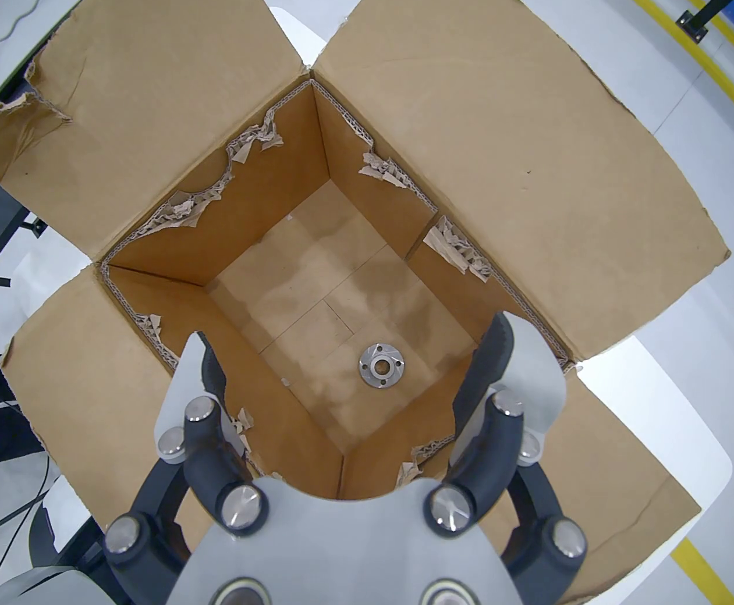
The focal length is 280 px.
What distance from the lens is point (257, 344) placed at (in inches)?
14.35

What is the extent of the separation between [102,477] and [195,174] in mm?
242

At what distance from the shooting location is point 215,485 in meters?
0.064

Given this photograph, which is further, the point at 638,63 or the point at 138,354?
the point at 638,63

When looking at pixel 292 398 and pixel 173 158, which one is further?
pixel 292 398

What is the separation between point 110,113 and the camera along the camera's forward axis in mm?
182

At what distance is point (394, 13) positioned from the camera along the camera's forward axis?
19.5 centimetres

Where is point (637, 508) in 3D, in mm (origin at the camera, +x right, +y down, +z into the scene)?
(179, 137, 174)

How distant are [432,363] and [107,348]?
0.326 m

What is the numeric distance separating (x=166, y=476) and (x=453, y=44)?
0.281 m

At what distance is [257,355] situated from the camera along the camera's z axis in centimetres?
35.9

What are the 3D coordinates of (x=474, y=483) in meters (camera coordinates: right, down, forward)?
(0.023, 0.040, 0.061)

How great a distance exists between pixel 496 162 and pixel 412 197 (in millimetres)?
63

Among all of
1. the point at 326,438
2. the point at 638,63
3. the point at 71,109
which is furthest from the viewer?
the point at 638,63

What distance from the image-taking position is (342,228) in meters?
0.375

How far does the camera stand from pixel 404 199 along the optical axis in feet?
0.776

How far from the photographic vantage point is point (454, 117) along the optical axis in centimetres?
19.7

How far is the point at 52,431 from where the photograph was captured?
0.197 m

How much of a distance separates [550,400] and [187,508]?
0.240 m

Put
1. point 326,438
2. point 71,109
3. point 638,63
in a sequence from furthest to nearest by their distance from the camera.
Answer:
point 638,63
point 326,438
point 71,109

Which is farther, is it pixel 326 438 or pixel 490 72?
pixel 326 438

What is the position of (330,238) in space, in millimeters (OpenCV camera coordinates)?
(-50, -79, 374)

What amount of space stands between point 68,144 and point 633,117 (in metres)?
0.383
